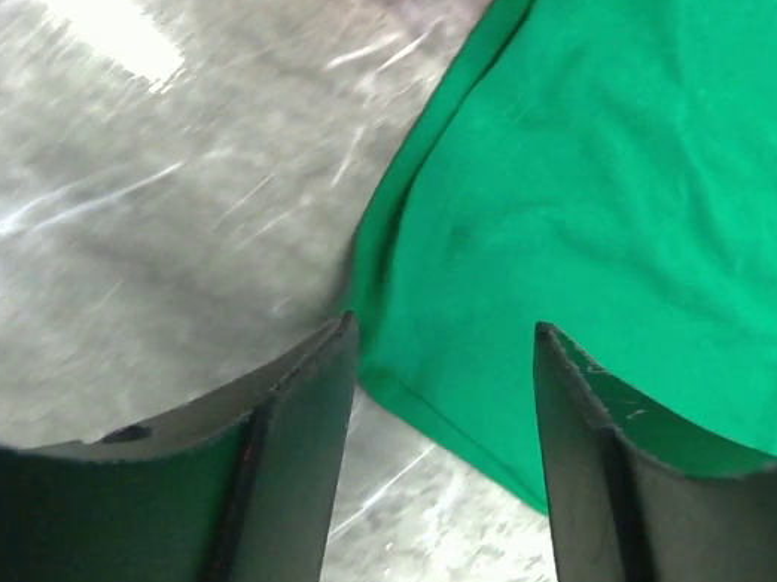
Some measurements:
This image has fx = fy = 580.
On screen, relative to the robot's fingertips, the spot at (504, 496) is lower.
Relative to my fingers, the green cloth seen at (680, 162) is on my right.
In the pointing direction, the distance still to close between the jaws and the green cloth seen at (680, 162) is 0.115 m.
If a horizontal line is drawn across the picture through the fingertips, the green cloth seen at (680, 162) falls above it.
